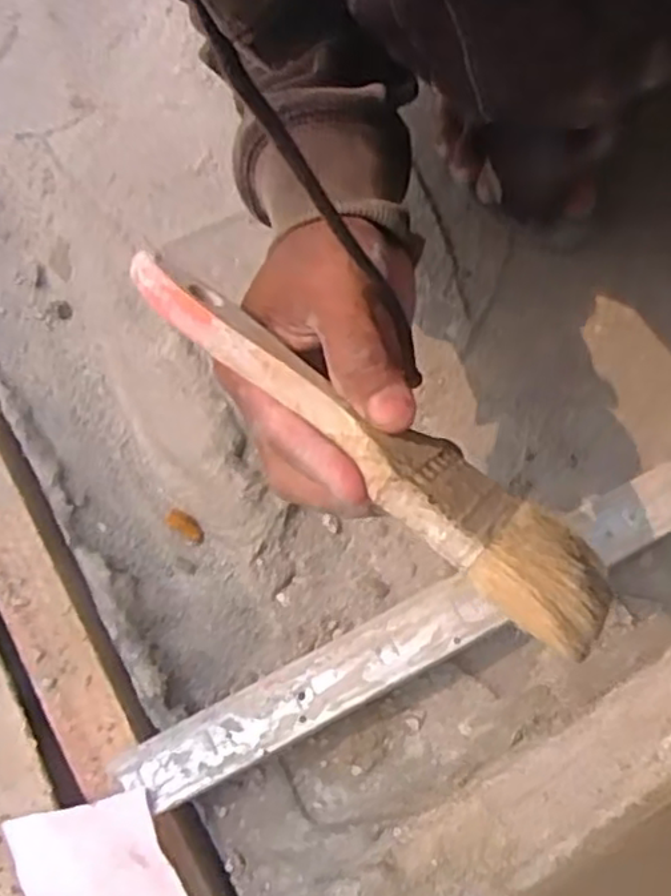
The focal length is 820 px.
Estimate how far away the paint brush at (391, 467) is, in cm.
27.7
